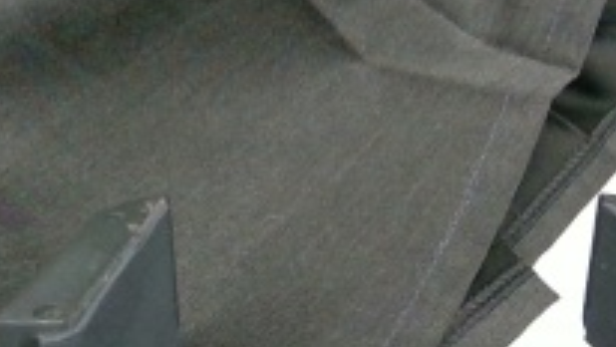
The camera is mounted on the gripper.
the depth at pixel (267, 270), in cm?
17.3 cm
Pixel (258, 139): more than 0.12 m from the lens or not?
yep
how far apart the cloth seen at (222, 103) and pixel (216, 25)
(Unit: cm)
2.4 cm
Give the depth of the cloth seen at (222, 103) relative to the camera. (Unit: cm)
19.1 cm
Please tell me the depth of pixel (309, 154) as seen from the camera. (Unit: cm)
18.9 cm
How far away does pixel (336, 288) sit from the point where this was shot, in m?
0.173 m
